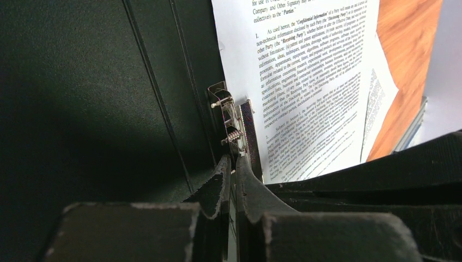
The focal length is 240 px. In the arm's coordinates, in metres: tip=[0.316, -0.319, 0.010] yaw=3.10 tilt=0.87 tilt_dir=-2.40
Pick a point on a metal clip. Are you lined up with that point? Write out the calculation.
Metal clip: at (231, 123)
Going straight down, the gripper lands at: (226, 157)
Offset right in the picture ≈ 0.002 m
Offset up in the picture ≈ 0.024 m
Picture right, in the arm's axes = (cos(yaw), sin(yaw)) = (cos(3.10), sin(3.10)) = (-0.999, 0.042)
Picture up, in the arm's axes = (-sin(yaw), cos(yaw)) = (-0.042, -0.999)
Move = offset right * picture right + offset up * picture up = 0.002 * (-0.999, 0.042) + 0.024 * (-0.042, -0.999) = (-0.003, -0.024) m
New position = tip + move = (0.316, -0.319) + (-0.003, -0.024) = (0.313, -0.343) m
Distance to move = sqrt((-0.003)^2 + (-0.024)^2) = 0.024 m
Lined up (within 0.02 m)? 0.024 >= 0.02, so no
